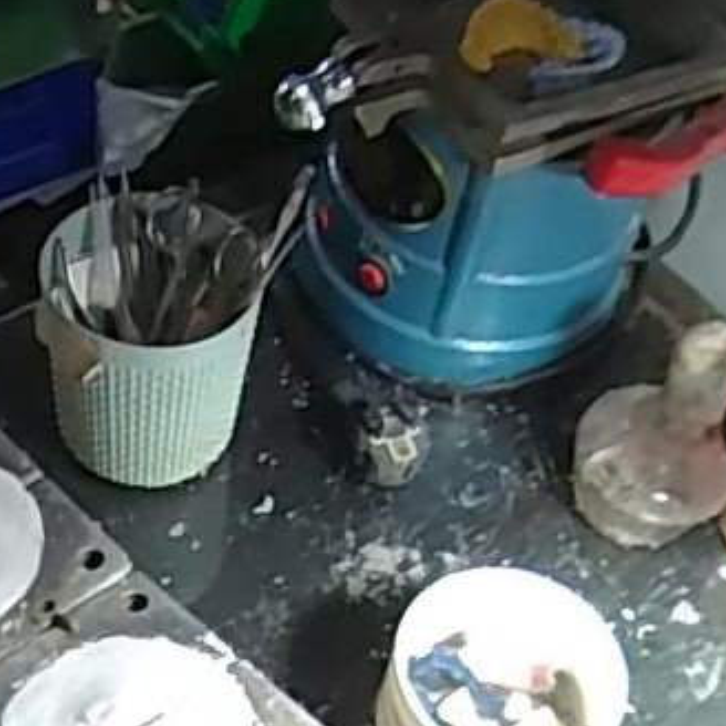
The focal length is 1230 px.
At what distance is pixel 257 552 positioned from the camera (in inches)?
23.10

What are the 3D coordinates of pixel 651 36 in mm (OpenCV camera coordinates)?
(134, -151, 634)

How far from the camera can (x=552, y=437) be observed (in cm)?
66.1

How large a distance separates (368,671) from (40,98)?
0.474 m

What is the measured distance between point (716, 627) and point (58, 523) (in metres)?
0.315

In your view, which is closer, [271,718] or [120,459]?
[271,718]

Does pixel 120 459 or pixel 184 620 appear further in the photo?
pixel 120 459

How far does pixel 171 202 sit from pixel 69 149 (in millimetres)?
318

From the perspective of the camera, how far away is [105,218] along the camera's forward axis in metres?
0.564

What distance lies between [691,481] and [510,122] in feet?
0.600

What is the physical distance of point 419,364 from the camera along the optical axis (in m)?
0.654

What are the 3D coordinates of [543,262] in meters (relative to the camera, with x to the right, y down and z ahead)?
(0.086, -0.047, 0.632)

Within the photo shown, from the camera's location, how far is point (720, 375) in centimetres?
55.6

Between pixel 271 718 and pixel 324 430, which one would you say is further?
pixel 324 430

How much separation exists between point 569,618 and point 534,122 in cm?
21.0

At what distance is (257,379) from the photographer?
2.159 feet

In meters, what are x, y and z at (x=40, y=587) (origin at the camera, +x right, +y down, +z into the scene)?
(-0.136, 0.094, 0.505)

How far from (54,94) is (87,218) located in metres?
0.310

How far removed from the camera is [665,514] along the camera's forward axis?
23.29 inches

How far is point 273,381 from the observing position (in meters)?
0.661

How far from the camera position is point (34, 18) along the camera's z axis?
0.798 m
